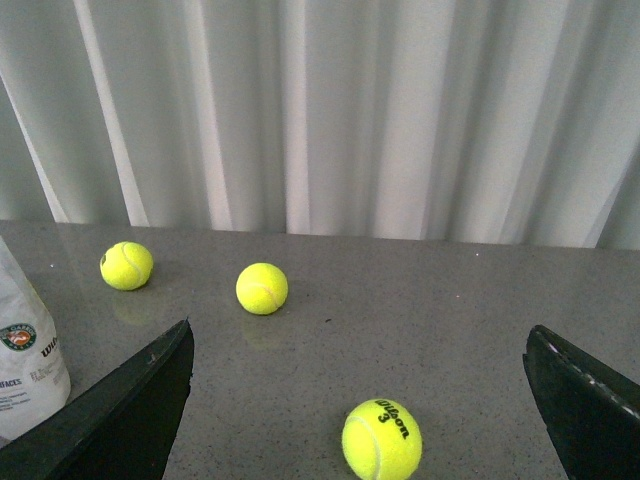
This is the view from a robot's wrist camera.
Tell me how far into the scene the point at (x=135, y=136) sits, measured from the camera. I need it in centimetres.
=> roughly 65.5 centimetres
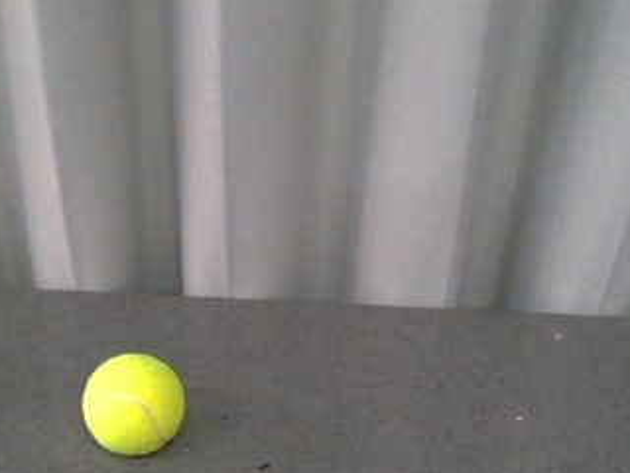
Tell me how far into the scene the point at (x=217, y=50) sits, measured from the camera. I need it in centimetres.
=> roughly 62.5 centimetres
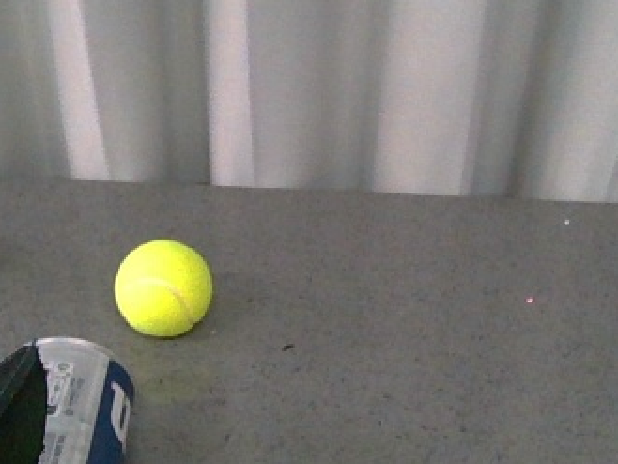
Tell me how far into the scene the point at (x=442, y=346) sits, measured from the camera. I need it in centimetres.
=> roughly 53.8 centimetres
